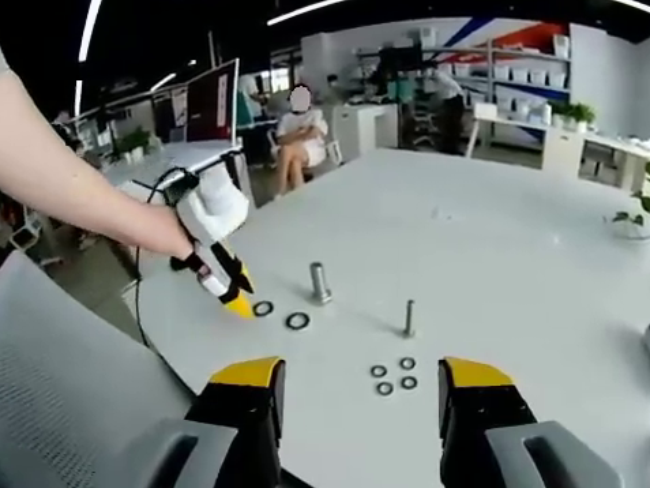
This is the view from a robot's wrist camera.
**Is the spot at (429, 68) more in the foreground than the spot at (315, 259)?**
nope

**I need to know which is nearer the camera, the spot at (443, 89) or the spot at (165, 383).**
the spot at (165, 383)

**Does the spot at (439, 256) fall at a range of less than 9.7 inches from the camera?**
nope

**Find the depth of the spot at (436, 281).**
roughly 16.7 inches

